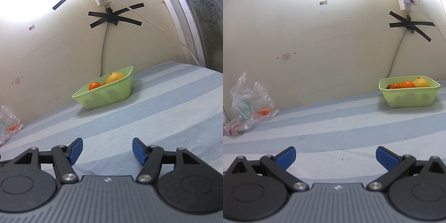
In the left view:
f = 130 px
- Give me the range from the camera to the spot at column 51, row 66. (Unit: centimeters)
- Around 45.7cm.
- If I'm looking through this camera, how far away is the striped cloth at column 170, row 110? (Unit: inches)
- It's 7.7in away.
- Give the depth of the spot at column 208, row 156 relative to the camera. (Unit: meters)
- Maybe 0.102m.
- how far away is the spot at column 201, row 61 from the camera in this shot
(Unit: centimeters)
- 39.9cm, roughly.
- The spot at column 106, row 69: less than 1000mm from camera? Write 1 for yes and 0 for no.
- 1
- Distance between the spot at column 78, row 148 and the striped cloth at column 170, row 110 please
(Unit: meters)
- Close to 0.158m.
